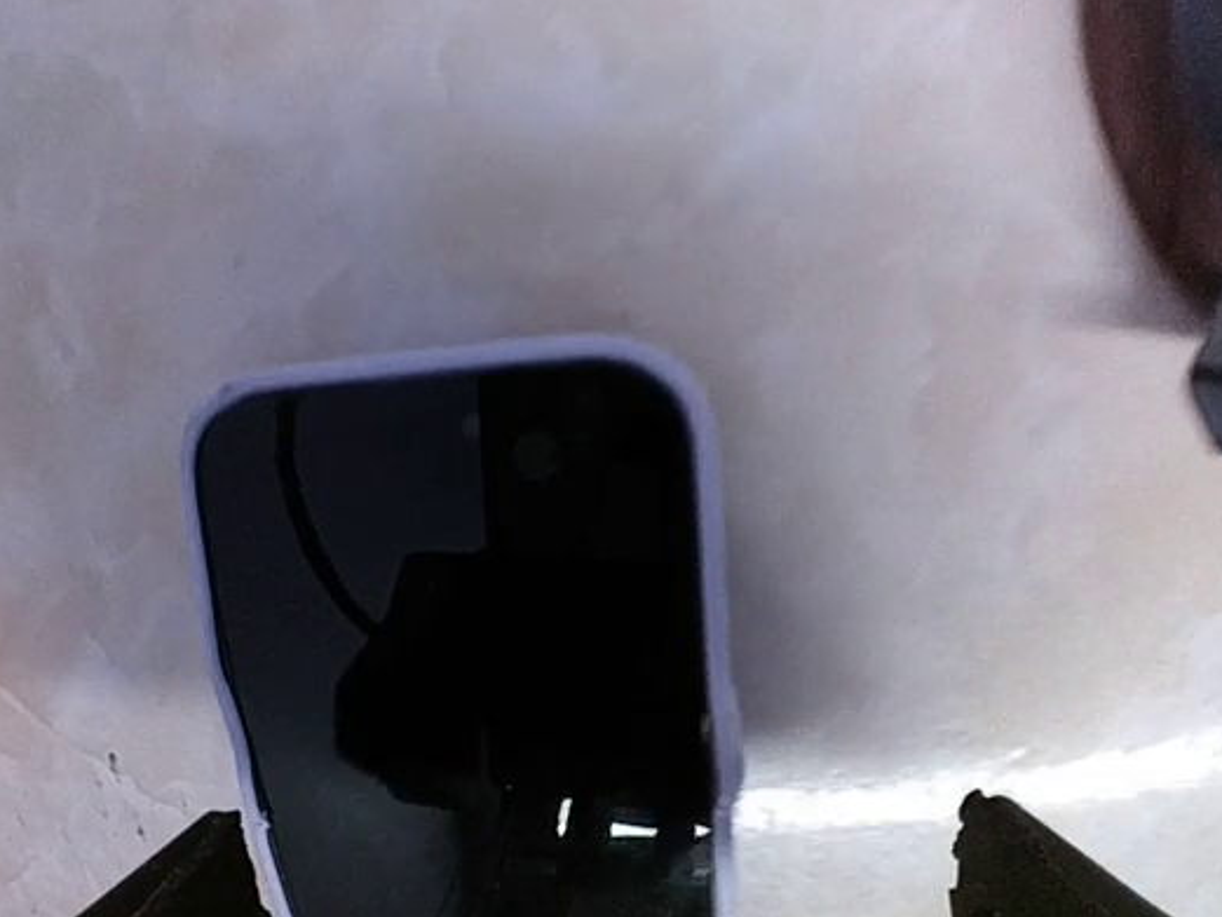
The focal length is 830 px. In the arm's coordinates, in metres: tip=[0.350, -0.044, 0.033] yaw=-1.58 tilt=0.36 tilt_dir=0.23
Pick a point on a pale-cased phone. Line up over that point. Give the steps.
Pale-cased phone: pixel (465, 664)
Going straight down, the gripper lands at: (618, 771)
Offset right in the picture ≈ -0.022 m
Offset up in the picture ≈ 0.017 m
Picture right, in the arm's axes = (cos(yaw), sin(yaw)) = (cos(-1.58), sin(-1.58)) = (-0.009, -1.000)
Picture up, in the arm's axes = (-sin(yaw), cos(yaw)) = (1.000, -0.009)
Move = offset right · picture right + offset up · picture up = -0.022 · (-0.009, -1.000) + 0.017 · (1.000, -0.009) = (0.017, 0.022) m
Goal = tip + move = (0.350, -0.044) + (0.017, 0.022) = (0.367, -0.022) m
Distance to move = √(0.017² + 0.022²) = 0.028 m
Lined up before moving (within 0.02 m)? 0.028 ≥ 0.02, so no
